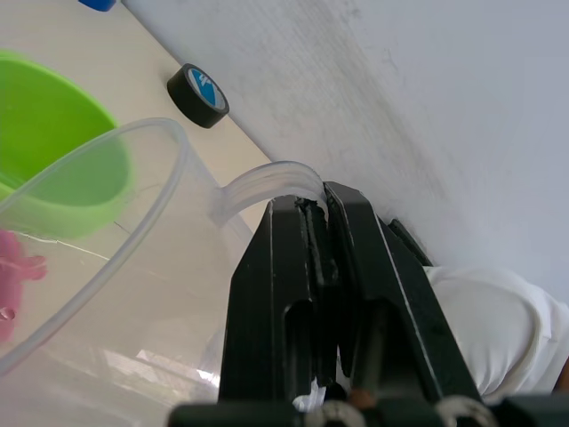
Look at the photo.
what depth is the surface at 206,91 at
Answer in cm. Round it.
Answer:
The depth is 62 cm.
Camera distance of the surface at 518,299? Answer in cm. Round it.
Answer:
Roughly 65 cm.
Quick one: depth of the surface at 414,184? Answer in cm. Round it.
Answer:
Estimated at 80 cm.
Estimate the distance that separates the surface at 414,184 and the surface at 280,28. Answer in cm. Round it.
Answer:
About 44 cm apart.
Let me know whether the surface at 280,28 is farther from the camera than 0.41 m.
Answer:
Yep.
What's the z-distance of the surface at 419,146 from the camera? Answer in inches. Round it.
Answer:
It's about 30 in away.
